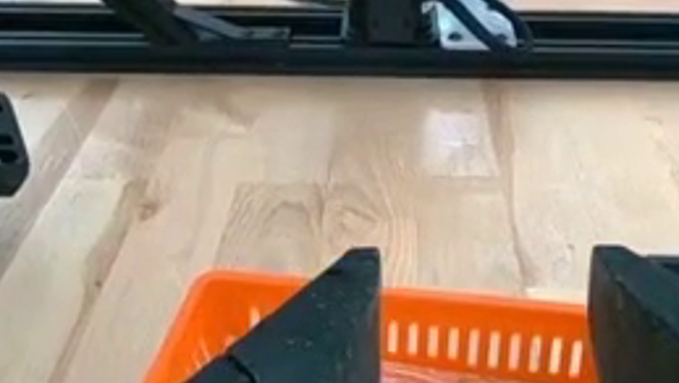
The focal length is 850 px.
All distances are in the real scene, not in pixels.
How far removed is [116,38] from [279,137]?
149 millimetres

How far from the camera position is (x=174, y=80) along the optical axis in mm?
552

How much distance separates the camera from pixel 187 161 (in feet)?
1.54

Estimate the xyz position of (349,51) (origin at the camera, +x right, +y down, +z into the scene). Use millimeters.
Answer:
(8, -92, 549)

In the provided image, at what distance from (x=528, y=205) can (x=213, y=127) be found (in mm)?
190

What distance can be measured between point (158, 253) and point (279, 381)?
1.128 feet

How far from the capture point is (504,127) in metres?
0.50

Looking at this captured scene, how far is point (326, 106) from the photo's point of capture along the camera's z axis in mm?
523

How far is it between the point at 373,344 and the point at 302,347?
1.6cm

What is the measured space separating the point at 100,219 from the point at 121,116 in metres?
0.10

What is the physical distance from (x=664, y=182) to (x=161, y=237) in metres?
0.26

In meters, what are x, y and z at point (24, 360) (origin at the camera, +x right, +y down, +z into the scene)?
(-0.123, 0.066, 0.348)

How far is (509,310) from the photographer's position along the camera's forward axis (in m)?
0.29

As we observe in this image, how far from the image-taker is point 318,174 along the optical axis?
1.504ft

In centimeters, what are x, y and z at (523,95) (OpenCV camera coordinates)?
(11.7, -6.1, 52.9)

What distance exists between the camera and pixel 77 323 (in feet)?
1.20

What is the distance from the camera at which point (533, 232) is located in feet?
1.35

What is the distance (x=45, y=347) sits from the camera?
0.35 metres
